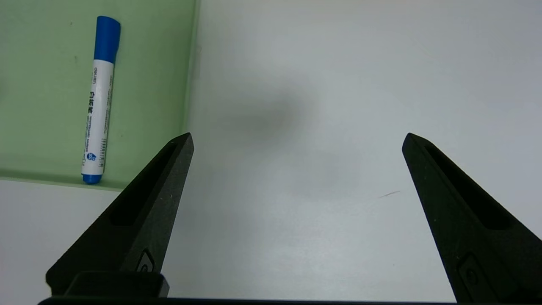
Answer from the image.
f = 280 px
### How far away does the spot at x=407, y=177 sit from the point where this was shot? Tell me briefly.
27.4 centimeters, roughly.

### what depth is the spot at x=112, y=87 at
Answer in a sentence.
I'd estimate 25.3 centimeters.

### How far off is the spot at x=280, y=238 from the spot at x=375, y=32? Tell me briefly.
Estimated: 22.7 centimeters.

